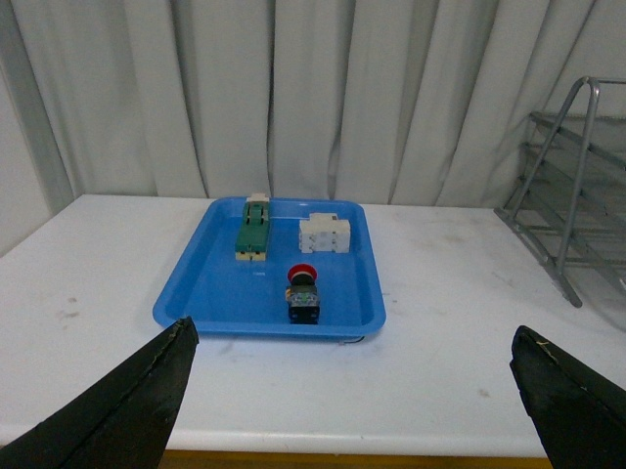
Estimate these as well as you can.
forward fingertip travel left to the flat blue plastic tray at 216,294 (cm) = 32
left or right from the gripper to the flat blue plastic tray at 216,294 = left
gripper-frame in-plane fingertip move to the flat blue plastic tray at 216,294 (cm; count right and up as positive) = (-13, -24)
